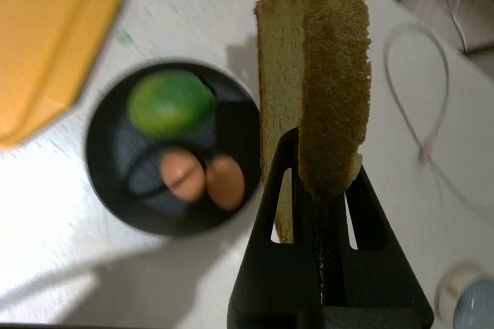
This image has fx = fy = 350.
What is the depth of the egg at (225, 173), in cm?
41.4
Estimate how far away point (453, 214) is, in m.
0.59
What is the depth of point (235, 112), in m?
0.43
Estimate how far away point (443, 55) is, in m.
0.56
